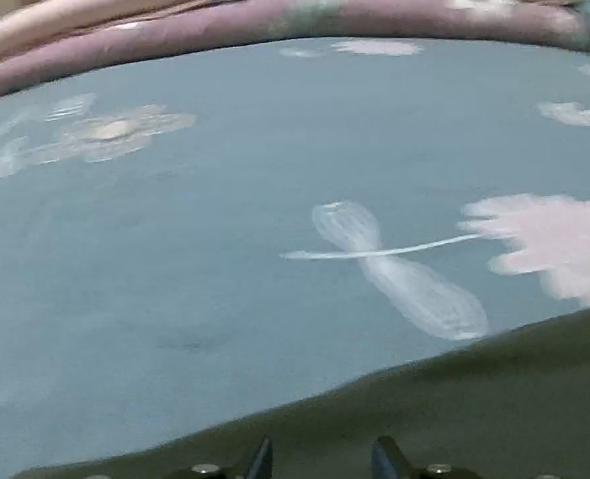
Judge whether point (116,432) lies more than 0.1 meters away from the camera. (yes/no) Yes
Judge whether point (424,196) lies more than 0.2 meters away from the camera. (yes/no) Yes
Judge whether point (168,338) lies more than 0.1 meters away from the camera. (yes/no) Yes
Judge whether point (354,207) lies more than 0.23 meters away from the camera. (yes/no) Yes
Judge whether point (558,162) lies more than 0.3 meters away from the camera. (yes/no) Yes
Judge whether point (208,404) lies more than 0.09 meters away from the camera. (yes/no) Yes
